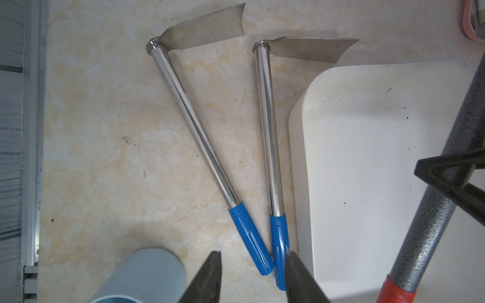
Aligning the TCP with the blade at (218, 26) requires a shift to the left.
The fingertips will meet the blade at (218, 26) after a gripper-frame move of 3.8 centimetres to the left, 13.1 centimetres up and 21.9 centimetres forward.
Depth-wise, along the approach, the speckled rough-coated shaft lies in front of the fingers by 5.0 centimetres.
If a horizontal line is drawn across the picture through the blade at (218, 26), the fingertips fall below it.
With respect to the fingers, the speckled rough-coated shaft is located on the right.
